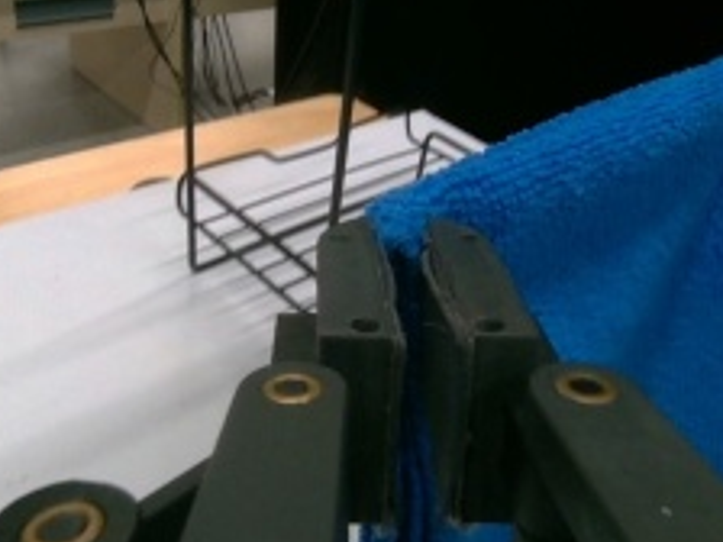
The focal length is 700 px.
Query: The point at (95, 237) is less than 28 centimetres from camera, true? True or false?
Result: false
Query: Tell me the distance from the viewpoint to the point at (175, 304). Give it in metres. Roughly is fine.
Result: 0.37
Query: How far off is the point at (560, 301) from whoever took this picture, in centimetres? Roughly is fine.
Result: 14
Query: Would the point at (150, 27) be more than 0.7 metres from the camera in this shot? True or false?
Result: true
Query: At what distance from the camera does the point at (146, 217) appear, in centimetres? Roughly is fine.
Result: 43
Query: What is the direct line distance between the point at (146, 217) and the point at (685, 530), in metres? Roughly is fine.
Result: 0.42
